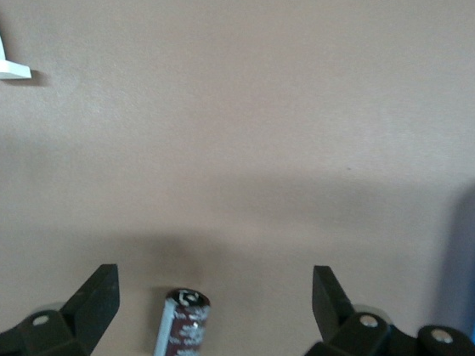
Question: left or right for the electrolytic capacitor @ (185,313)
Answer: left

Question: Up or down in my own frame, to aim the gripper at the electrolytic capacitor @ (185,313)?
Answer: down

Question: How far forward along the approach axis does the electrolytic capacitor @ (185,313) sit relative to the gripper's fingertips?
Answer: ~3.8 centimeters

